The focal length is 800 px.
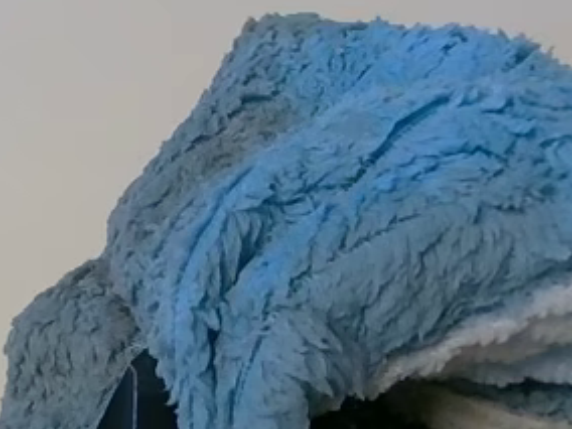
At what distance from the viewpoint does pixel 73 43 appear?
0.225 m

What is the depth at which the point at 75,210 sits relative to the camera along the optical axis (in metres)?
0.183

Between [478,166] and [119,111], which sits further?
[119,111]

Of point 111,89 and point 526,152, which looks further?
point 111,89

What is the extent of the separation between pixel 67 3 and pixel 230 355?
17.7 cm

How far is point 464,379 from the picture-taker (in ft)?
0.361

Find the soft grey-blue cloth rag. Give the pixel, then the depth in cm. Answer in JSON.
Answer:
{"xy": [413, 214], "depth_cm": 9.9}

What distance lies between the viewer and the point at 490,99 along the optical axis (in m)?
0.105

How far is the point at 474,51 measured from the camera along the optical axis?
0.377 ft

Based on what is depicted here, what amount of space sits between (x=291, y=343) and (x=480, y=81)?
0.043 meters

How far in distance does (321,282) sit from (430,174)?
0.065 feet

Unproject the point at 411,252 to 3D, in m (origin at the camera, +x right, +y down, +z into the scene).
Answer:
(0.014, 0.005, 0.097)

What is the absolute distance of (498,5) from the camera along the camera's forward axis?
182 millimetres

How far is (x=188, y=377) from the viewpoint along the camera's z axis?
92 millimetres

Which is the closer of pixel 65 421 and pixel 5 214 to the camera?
pixel 65 421

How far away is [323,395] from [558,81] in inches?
2.00

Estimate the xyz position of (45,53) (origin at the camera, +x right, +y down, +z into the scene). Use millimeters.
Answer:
(-69, -46, 227)

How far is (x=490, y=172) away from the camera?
0.101 m
